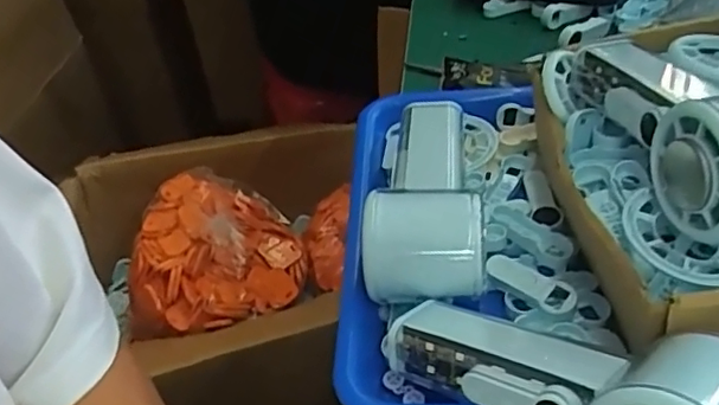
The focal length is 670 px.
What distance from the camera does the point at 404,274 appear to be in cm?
33.3

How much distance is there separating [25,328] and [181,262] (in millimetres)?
432

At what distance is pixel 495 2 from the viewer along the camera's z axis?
57.5cm

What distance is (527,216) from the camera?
1.253 feet

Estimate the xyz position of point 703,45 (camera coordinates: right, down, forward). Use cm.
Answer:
(19.0, -8.7, 37.1)

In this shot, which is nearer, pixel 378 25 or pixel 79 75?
pixel 378 25

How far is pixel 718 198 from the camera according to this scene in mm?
255

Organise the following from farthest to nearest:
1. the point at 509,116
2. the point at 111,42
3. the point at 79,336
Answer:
the point at 111,42 → the point at 509,116 → the point at 79,336

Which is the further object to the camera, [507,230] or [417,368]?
[507,230]

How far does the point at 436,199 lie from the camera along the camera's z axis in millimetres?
336

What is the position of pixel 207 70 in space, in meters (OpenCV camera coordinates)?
(-0.340, -0.296, 1.498)

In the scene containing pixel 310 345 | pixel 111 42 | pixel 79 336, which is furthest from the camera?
pixel 111 42

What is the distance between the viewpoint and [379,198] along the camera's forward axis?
34.1cm

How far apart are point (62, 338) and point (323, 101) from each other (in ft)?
2.60

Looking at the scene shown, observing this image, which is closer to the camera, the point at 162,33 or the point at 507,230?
the point at 507,230

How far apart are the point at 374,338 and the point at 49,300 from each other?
0.16 m

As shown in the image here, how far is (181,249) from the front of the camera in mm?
727

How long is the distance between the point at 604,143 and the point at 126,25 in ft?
4.23

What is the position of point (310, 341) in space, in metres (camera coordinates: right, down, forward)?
(-0.042, 0.120, 0.578)

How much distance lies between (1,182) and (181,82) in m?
1.32

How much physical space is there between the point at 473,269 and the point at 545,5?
0.33 meters

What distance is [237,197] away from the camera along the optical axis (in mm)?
764

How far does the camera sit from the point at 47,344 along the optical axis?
29.4 centimetres
